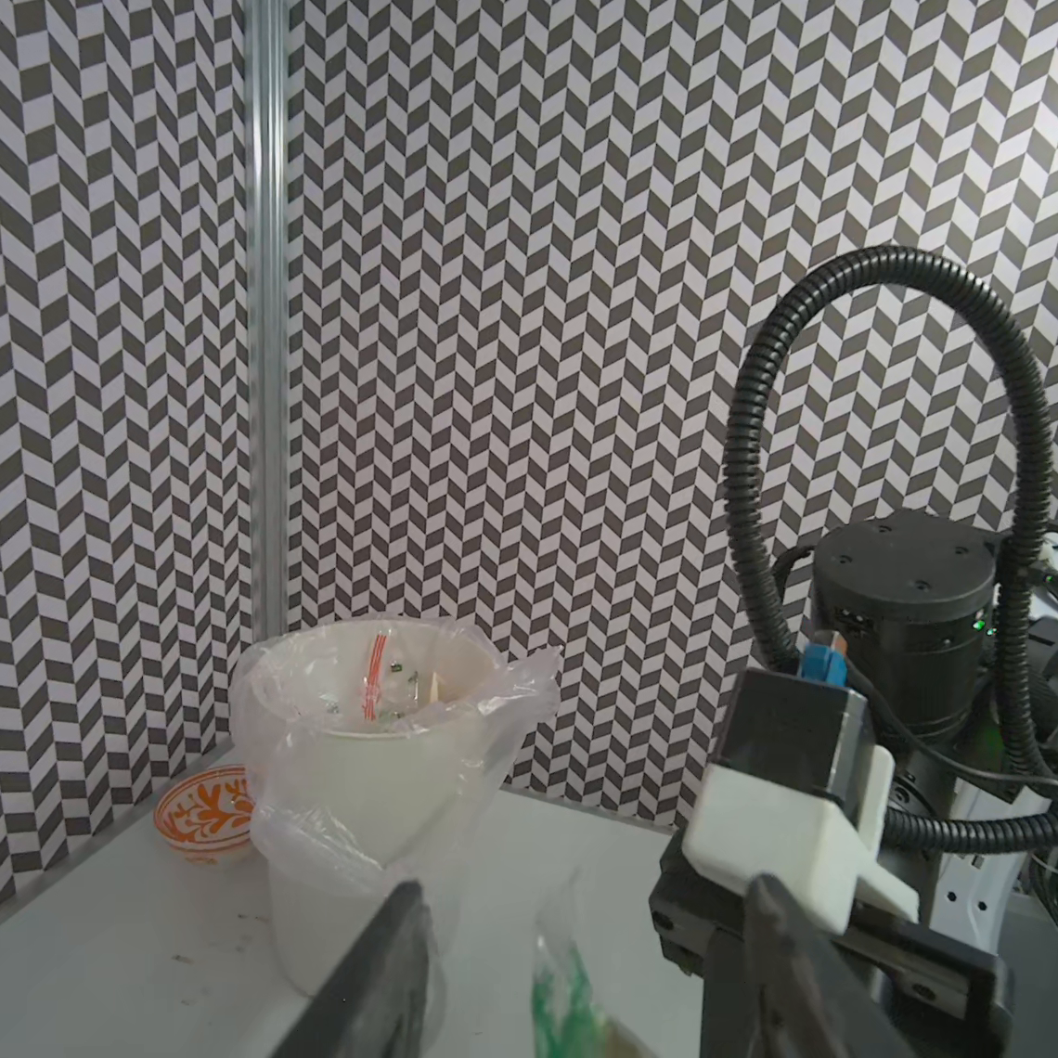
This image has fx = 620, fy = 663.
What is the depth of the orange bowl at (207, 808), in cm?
60.0
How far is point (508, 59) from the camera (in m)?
0.62
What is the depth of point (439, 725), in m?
0.42
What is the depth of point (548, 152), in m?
0.63
